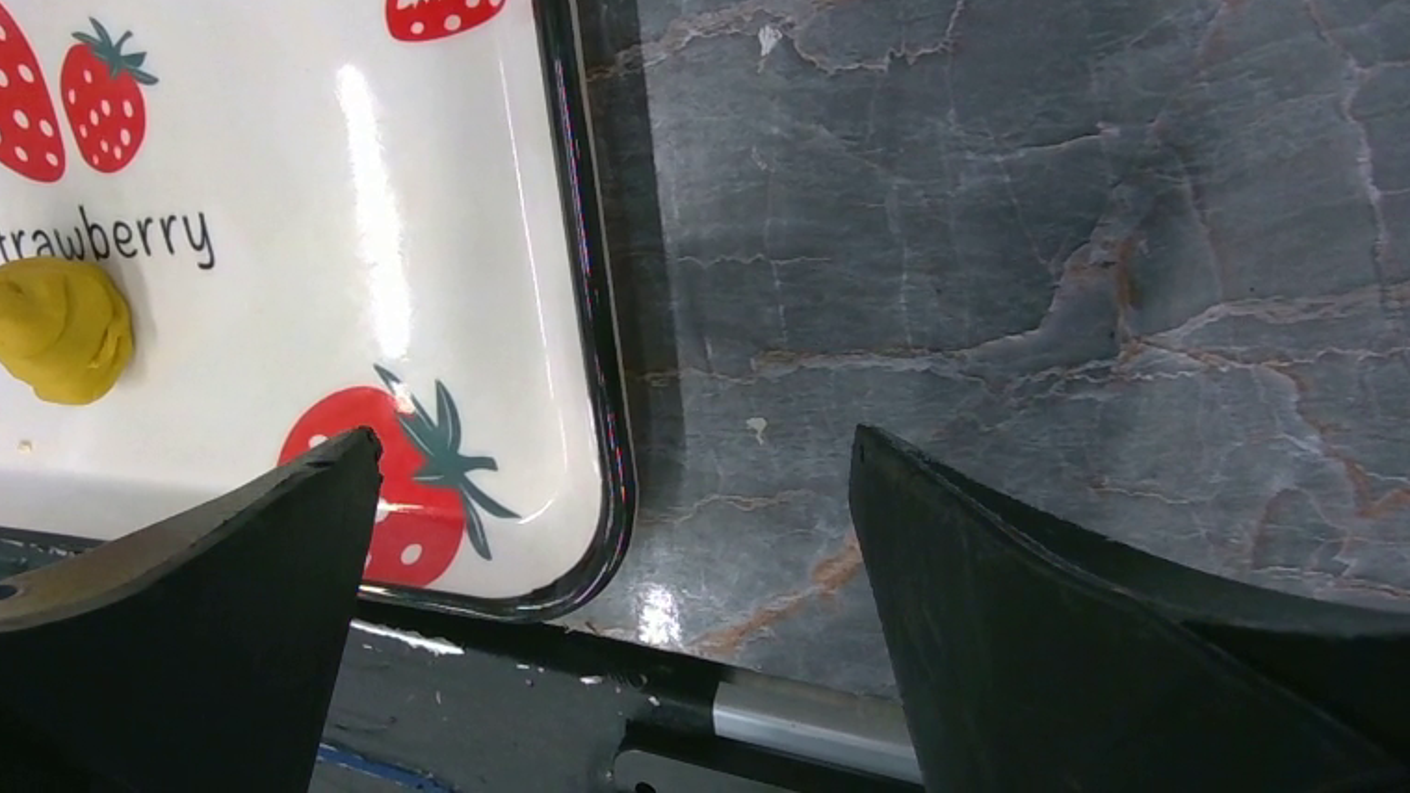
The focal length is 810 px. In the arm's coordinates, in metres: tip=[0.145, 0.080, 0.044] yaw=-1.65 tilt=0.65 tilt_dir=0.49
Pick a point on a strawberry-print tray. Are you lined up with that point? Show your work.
Strawberry-print tray: at (248, 104)
Going straight down, the gripper lands at: (679, 370)
Offset right in the picture ≈ -0.115 m
Offset up in the picture ≈ 0.056 m
Picture right, in the arm's axes = (cos(yaw), sin(yaw)) = (cos(-1.65), sin(-1.65)) = (-0.079, -0.997)
Picture up, in the arm's axes = (-sin(yaw), cos(yaw)) = (0.997, -0.079)
Move = offset right × picture right + offset up × picture up = -0.115 × (-0.079, -0.997) + 0.056 × (0.997, -0.079) = (0.065, 0.110) m
Goal = tip + move = (0.145, 0.080) + (0.065, 0.110) = (0.210, 0.190) m
Length of the move = √(0.065² + 0.110²) = 0.128 m
Lined up (within 0.02 m)? 0.128 ≥ 0.02, so no
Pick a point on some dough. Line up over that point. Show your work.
Dough: at (45, 314)
Going straight down, the gripper lands at: (679, 370)
Offset right in the picture ≈ -0.175 m
Offset up in the picture ≈ 0.001 m
Picture right, in the arm's axes = (cos(yaw), sin(yaw)) = (cos(-1.65), sin(-1.65)) = (-0.079, -0.997)
Picture up, in the arm's axes = (-sin(yaw), cos(yaw)) = (0.997, -0.079)
Move = offset right × picture right + offset up × picture up = -0.175 × (-0.079, -0.997) + 0.001 × (0.997, -0.079) = (0.015, 0.174) m
Goal = tip + move = (0.145, 0.080) + (0.015, 0.174) = (0.160, 0.254) m
Length of the move = √(0.015² + 0.174²) = 0.175 m
Lined up before the move (within 0.02 m)? 0.175 ≥ 0.02, so no
